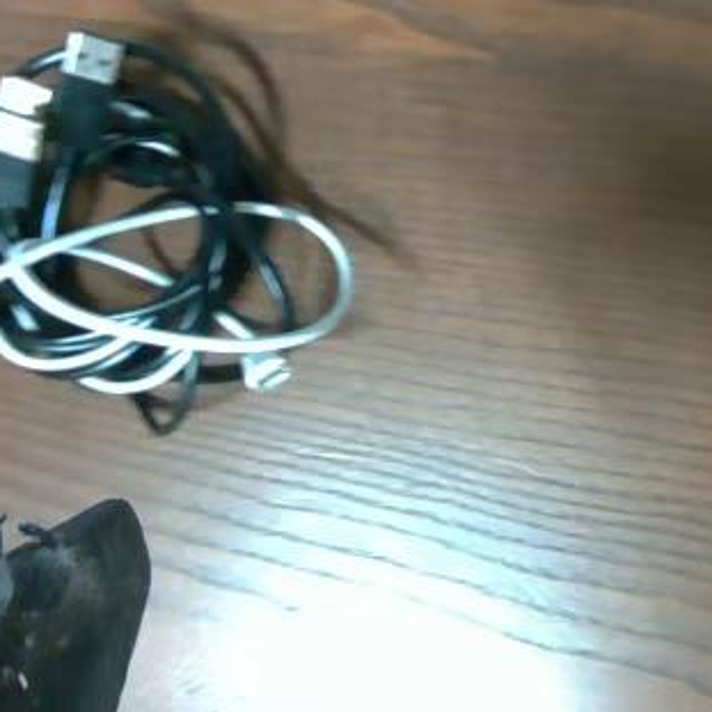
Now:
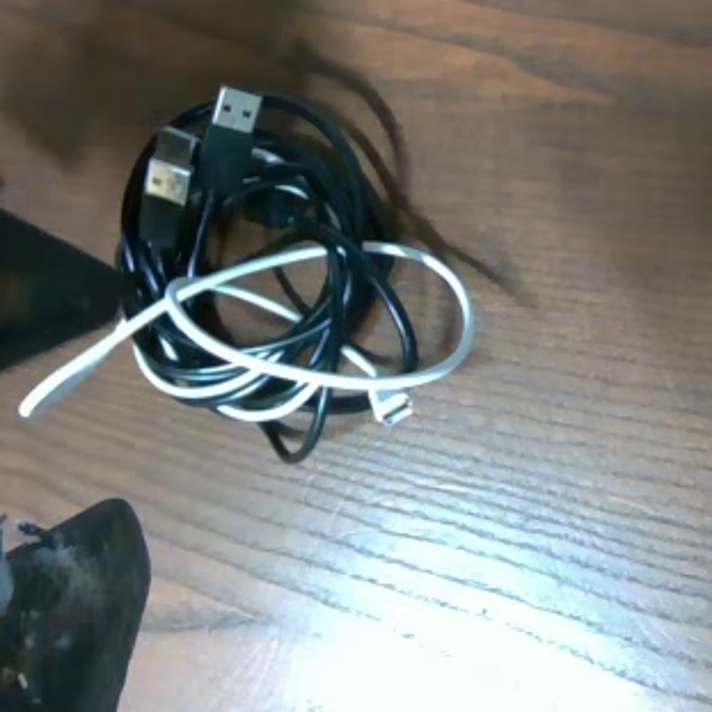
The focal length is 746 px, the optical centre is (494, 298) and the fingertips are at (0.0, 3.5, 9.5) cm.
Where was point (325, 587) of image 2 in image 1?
[203, 563]
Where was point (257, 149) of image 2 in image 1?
[120, 103]
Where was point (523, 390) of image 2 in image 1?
[405, 353]
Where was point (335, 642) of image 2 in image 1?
[216, 619]
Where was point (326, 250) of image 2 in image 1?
[196, 211]
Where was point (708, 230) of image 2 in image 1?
[593, 191]
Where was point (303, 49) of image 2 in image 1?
out of view
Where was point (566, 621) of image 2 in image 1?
[453, 585]
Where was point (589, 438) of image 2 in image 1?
[473, 401]
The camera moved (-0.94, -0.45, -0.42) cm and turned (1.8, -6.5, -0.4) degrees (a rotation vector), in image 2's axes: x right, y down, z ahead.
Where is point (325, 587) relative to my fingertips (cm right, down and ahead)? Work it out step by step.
Same point in image 1: (203, 563)
Lens distortion: small
Corrected for the turn = (203, 563) rotated by (-1.8, 6.5, 0.4) degrees = (292, 578)
Shift in x = 292 - 325 = -33 px
Pixels from centre = 292 - 494 = -202 px
Depth = (focal length * move right - pixels from centre * move ahead) / shift = (746 * (-0.94) - (-202) * (-0.42)) / (-33) = (-701.24 - 84.84) / (-33) = -786.08 / (-33) = 23.8 cm
Right of the camera = (x - centre x) * depth / focal length = (325 - 494) * 23.8 / 746 = -5.4 cm
Down from the camera = (y - centre y) * depth / focal length = (587 - 298) * 23.8 / 746 = 9.2 cm
Offset = (right, down, depth) - fingertips = (-5.4, 9.2, 23.8) - (0.0, 3.5, 9.5) = (-5.4, 5.7, 14.3) cm
Would closing now pinch that exact spot? no
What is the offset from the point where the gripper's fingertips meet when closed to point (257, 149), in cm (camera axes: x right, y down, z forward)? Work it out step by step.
Same point in image 1: (120, 103)
Lens distortion: small
Corrected for the turn = (120, 103) rotated by (-1.8, 6.5, 0.4) degrees = (224, 134)
Shift in x = 224 - 257 = -33 px
Pixels from centre = 224 - 494 = -270 px
Depth = (focal length * move right - pixels from centre * move ahead) / shift = (746 * (-0.94) - (-270) * (-0.42)) / (-33) = (-701.24 - 113.4) / (-33) = -814.64 / (-33) = 24.7 cm
Right of the camera = (x - centre x) * depth / focal length = (257 - 494) * 24.7 / 746 = -7.8 cm
Down from the camera = (y - centre y) * depth / focal length = (149 - 298) * 24.7 / 746 = -4.9 cm
Offset = (right, down, depth) - fingertips = (-7.8, -4.9, 24.7) - (0.0, 3.5, 9.5) = (-7.8, -8.4, 15.2) cm
Would closing now pinch that exact spot? no
